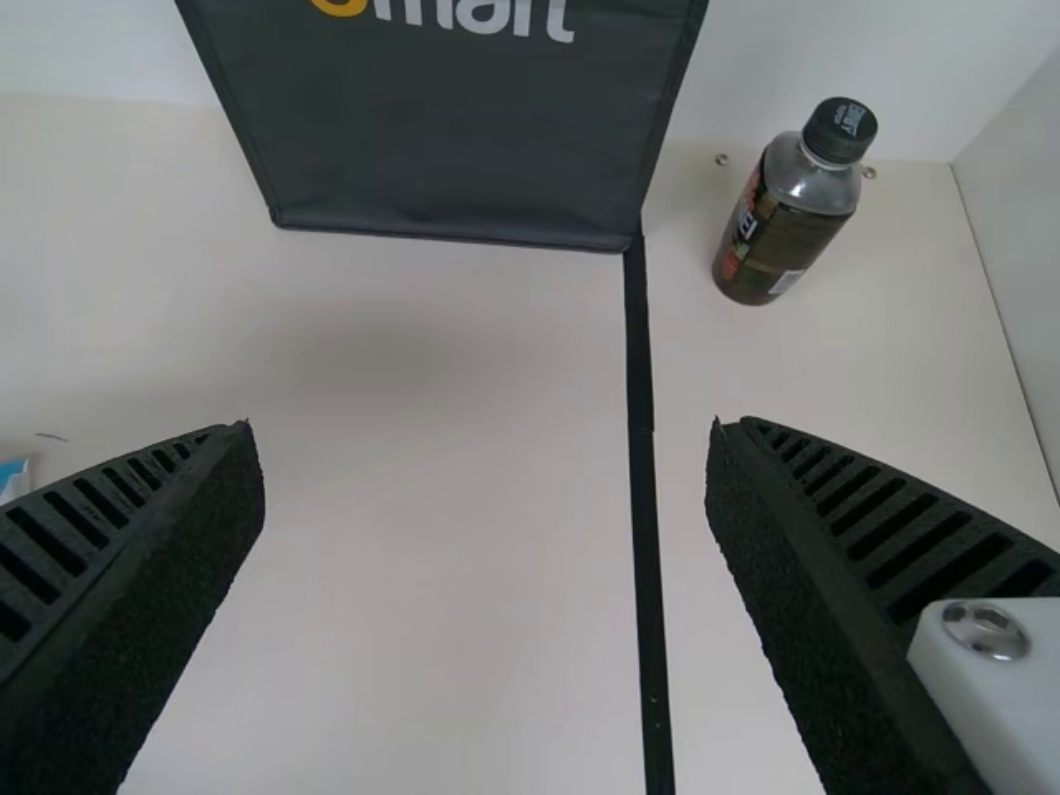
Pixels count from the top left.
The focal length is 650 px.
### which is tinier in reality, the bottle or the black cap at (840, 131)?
The black cap.

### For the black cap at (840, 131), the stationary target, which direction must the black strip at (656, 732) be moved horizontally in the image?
Right.

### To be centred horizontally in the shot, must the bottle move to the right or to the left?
Left.

